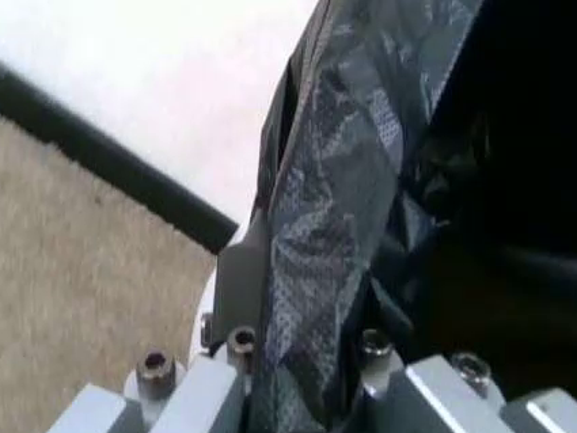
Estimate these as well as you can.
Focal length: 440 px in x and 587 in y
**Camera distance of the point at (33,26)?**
0.475 metres

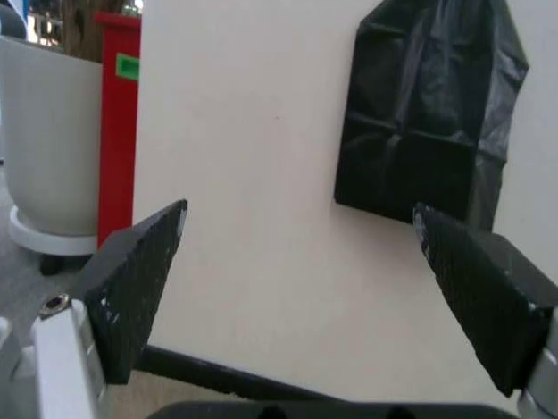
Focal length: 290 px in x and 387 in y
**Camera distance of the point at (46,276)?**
0.877 metres

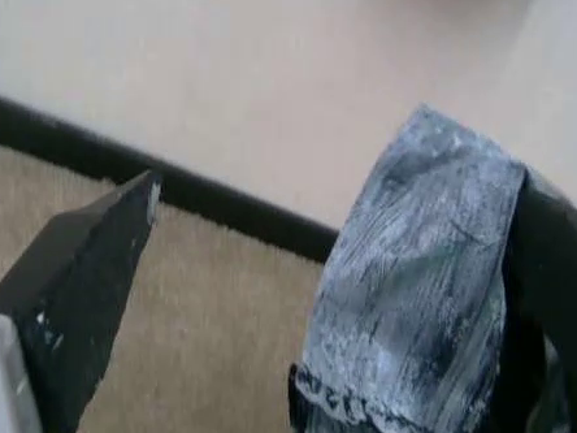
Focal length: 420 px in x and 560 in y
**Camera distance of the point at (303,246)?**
0.650 metres

